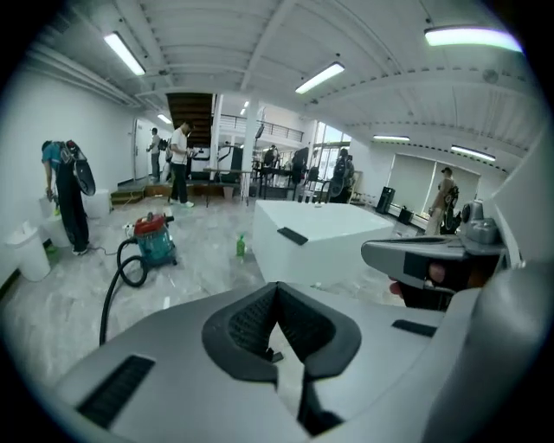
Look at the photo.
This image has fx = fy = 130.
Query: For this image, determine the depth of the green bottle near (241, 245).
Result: The range from the camera to the green bottle near (241, 245) is 1317 mm.
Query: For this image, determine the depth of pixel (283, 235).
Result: The range from the camera to pixel (283, 235) is 727 mm.
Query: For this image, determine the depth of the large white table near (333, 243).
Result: The range from the camera to the large white table near (333, 243) is 832 mm.
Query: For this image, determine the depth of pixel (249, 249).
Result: The range from the camera to pixel (249, 249) is 1471 mm.
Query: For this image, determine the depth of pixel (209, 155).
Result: The range from the camera to pixel (209, 155) is 3166 mm.
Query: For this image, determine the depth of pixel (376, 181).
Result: The range from the camera to pixel (376, 181) is 4170 mm.
